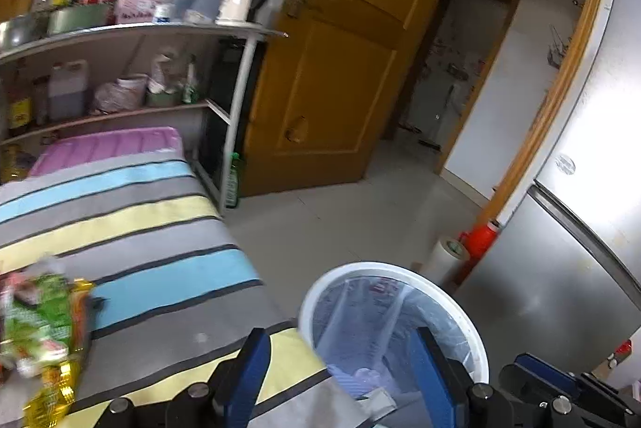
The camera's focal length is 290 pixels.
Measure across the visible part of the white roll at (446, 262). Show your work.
True size ≈ 11.4 cm
Endpoints: (431, 252), (458, 270)
Size in the image = sqrt((458 - 431)^2 + (270 - 252)^2) = 32 px
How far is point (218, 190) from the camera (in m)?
1.081
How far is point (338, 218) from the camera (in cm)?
133.7
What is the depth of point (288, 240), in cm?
110.6
